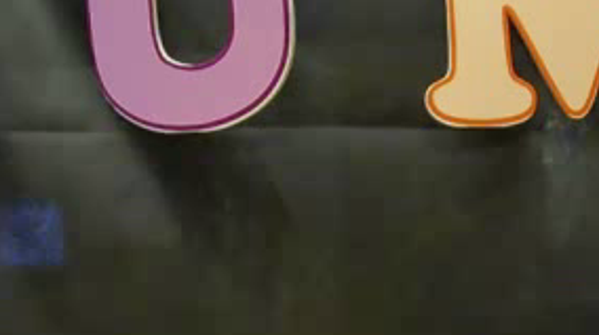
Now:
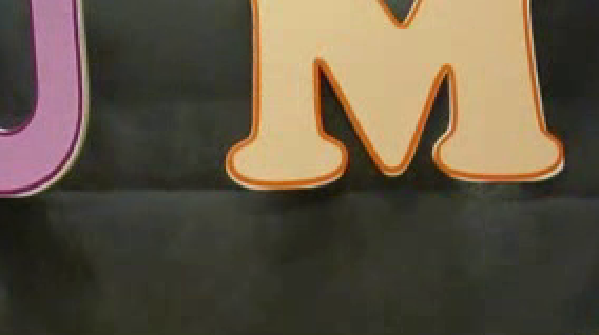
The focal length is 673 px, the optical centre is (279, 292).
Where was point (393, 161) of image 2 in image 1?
[576, 104]
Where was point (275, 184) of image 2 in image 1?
[471, 122]
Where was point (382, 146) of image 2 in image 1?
[566, 90]
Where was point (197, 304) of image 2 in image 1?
[390, 242]
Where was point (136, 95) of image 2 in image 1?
[326, 35]
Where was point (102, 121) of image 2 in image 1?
[300, 56]
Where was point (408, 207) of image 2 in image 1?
[585, 150]
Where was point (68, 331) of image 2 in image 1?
[254, 270]
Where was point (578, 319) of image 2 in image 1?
out of view
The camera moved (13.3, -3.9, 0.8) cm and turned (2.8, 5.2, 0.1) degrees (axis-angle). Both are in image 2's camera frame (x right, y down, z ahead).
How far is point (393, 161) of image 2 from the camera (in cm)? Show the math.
Same point in image 1: (576, 104)
Lens distortion: too large to triangulate
Depth by eye ≈ 66.4 cm
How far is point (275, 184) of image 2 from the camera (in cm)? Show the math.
Same point in image 1: (471, 122)
Lens distortion: too large to triangulate
Depth by eye ≈ 65.8 cm
